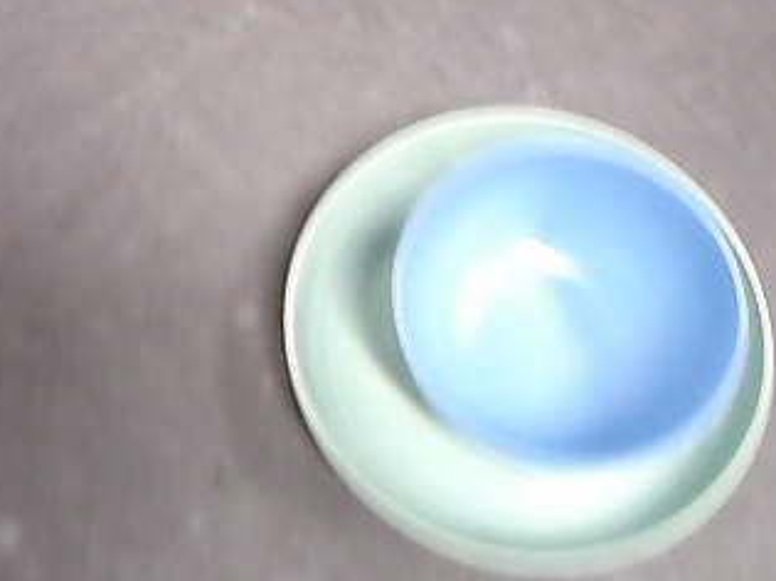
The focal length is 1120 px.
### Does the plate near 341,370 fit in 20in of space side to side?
Yes.

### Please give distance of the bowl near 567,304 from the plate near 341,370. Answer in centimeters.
10.0cm.

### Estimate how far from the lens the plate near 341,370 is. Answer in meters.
0.446m.

